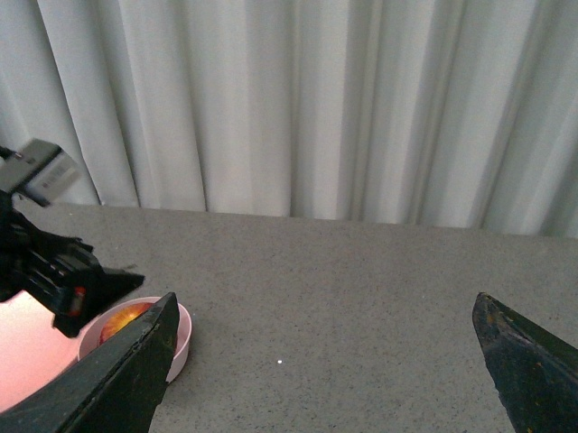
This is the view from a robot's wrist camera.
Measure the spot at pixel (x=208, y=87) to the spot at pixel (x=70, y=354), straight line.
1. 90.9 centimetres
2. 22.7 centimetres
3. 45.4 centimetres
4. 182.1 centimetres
3. 45.4 centimetres
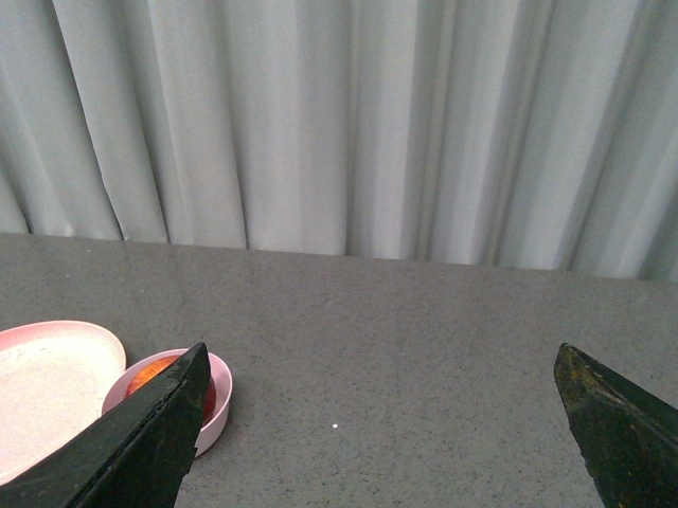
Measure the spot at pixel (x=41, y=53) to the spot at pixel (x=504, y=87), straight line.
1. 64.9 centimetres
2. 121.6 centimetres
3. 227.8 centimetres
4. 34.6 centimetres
1. 64.9 centimetres
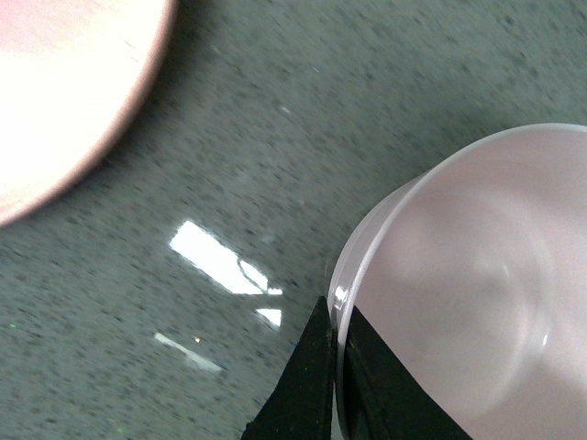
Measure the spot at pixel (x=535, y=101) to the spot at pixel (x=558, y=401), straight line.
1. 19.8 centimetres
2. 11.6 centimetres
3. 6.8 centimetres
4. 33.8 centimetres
2. 11.6 centimetres
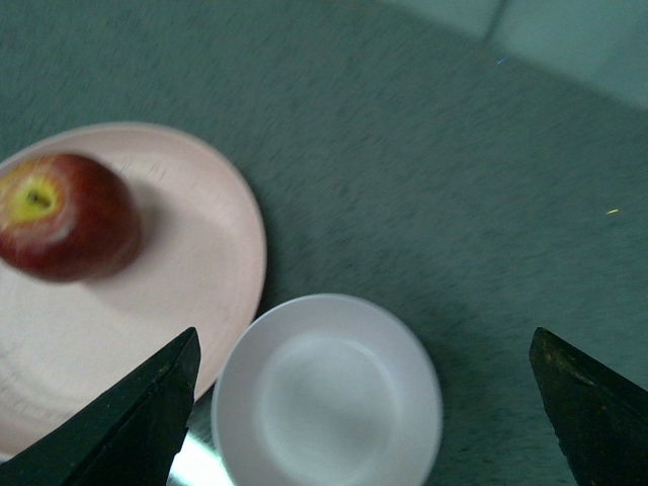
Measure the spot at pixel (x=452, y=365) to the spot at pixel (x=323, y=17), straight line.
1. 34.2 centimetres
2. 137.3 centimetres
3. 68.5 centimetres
1. 34.2 centimetres
